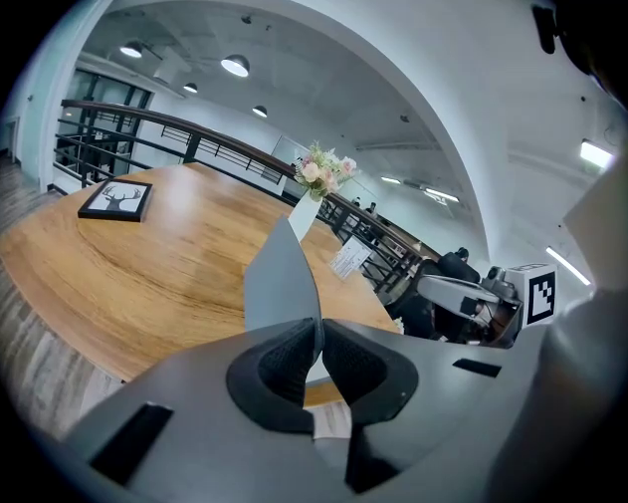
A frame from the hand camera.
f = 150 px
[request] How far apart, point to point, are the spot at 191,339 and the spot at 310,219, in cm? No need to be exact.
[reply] 41
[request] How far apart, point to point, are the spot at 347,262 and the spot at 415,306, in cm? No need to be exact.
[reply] 87
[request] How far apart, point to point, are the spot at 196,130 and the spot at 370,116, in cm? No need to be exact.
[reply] 442
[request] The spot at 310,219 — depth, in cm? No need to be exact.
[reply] 47
